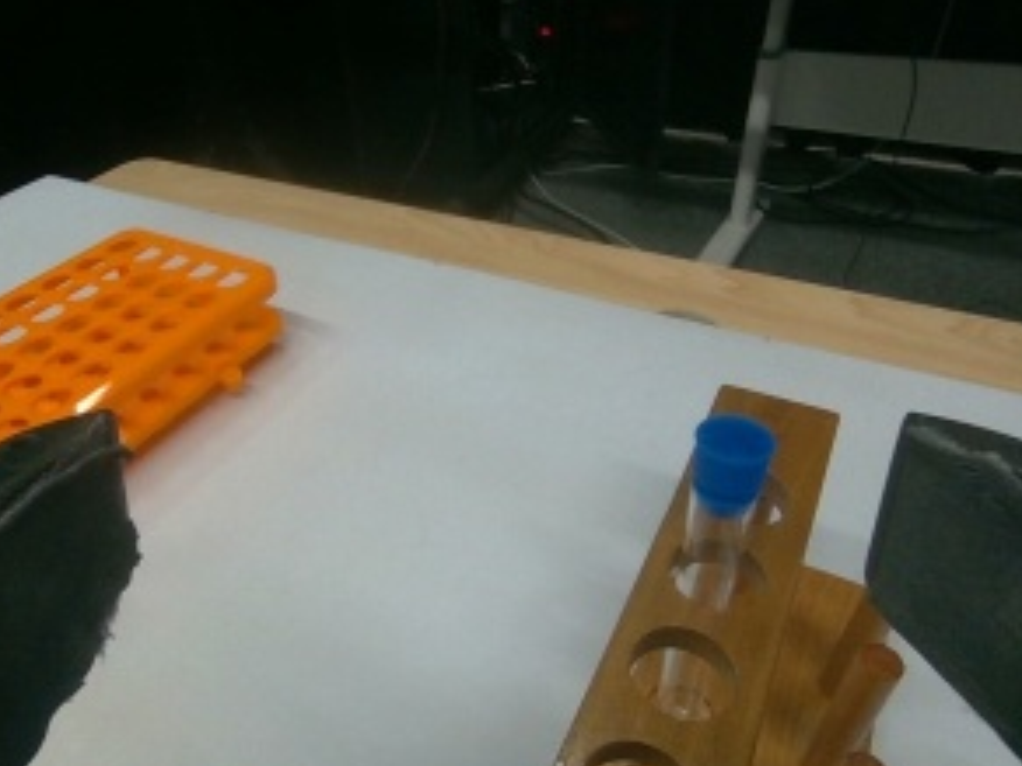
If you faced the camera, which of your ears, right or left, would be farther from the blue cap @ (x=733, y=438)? right
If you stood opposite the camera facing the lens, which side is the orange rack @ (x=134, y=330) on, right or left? right
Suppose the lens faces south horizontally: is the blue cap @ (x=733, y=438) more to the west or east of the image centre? west
